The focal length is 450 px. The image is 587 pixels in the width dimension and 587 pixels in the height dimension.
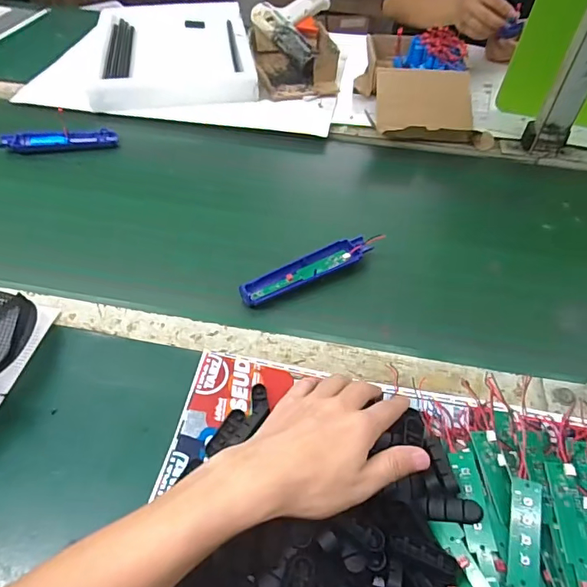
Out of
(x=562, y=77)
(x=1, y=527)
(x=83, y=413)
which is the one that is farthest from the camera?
(x=562, y=77)

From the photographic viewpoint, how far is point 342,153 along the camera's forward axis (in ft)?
2.476

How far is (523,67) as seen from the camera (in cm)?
71.3

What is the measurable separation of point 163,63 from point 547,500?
896 mm

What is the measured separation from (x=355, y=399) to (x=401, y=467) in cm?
6.3

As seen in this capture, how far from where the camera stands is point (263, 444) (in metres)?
0.303

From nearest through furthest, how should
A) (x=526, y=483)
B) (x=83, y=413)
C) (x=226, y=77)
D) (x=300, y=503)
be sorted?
(x=300, y=503) < (x=526, y=483) < (x=83, y=413) < (x=226, y=77)

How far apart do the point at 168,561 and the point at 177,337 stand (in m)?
0.265

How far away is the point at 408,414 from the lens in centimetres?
38.5

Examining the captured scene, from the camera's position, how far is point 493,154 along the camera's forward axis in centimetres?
72.5

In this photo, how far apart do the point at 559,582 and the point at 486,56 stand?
38.18 inches

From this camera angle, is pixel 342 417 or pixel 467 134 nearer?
pixel 342 417

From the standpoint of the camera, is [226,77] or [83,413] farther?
[226,77]

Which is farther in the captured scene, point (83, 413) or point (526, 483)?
point (83, 413)

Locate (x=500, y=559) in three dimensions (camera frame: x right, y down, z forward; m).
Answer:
(0.146, 0.187, 0.319)

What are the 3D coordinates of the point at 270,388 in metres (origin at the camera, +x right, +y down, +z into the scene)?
(-0.022, 0.089, 0.423)

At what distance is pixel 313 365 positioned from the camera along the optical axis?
464 millimetres

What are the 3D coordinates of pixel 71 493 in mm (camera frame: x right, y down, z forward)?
(-191, 172, 388)

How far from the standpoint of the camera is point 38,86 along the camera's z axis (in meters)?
0.809

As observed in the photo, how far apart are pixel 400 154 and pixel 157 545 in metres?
0.686

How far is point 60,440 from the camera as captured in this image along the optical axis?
0.411m

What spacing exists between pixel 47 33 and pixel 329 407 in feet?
3.466

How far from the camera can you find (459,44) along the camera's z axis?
859 mm
